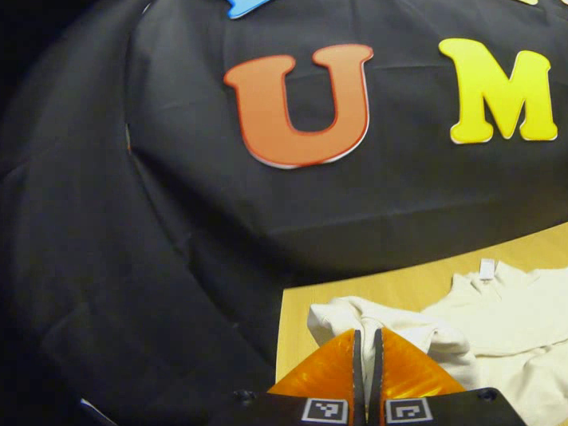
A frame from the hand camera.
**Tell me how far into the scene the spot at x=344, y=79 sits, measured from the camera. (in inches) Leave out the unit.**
16.9

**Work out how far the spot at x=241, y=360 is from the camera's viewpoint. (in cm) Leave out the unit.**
66.6

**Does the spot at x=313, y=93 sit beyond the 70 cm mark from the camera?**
No.

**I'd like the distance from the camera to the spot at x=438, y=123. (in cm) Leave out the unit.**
42.0

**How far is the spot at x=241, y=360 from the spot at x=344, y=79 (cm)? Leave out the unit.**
87.4

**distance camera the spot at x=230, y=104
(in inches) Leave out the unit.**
18.9

